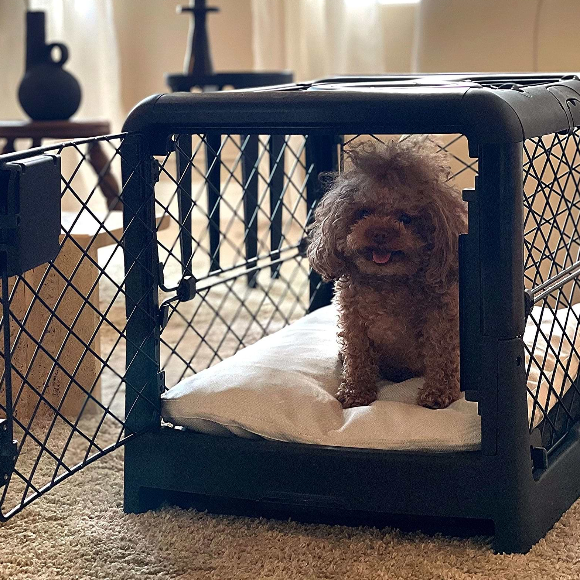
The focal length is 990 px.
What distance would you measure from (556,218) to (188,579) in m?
0.66

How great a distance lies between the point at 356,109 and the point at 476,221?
0.17 meters

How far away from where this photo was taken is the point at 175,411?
1137mm

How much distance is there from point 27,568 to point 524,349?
59cm

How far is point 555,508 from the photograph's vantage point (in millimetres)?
1104

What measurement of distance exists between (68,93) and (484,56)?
104 centimetres

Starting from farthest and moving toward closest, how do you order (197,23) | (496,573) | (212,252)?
1. (197,23)
2. (212,252)
3. (496,573)

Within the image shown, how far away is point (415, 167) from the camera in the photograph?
43.8 inches

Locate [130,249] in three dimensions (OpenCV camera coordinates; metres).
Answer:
(-0.18, -0.04, 1.10)

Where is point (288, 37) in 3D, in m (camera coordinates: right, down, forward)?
(0.00, -0.79, 3.10)

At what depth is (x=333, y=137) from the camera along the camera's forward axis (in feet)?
5.01

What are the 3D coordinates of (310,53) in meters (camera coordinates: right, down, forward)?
(0.06, -0.73, 3.07)

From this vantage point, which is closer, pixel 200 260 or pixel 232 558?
pixel 232 558

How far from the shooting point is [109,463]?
131 cm

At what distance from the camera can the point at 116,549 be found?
107 centimetres

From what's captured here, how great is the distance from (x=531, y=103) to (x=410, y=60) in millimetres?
2148

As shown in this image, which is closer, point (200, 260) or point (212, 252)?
point (212, 252)

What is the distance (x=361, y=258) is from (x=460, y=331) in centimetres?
16

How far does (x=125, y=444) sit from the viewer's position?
1.12 meters

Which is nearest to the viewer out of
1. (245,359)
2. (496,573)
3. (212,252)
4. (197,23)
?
(496,573)

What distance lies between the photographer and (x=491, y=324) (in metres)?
1.00

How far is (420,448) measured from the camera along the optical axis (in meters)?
1.06

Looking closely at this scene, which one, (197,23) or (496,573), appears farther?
(197,23)
